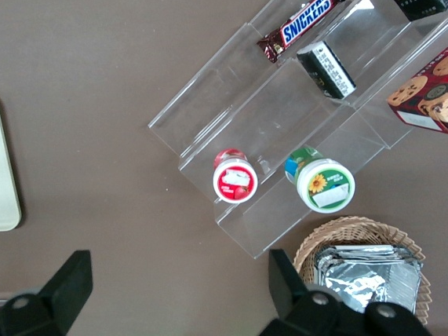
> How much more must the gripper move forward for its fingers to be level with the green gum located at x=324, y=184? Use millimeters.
Projected onto the approach axis, the distance from the fingertips to the green gum located at x=324, y=184 comes to 151 mm.
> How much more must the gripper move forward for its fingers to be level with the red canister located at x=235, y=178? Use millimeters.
Projected onto the approach axis, the distance from the fingertips to the red canister located at x=235, y=178 comes to 216 mm.
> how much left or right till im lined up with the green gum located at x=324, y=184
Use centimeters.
To line the gripper up with the green gum located at x=324, y=184, it needs to move 13.4 cm to the right.
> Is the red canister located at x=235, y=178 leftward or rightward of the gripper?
Relative to the end effector, the red canister located at x=235, y=178 falls on the right.
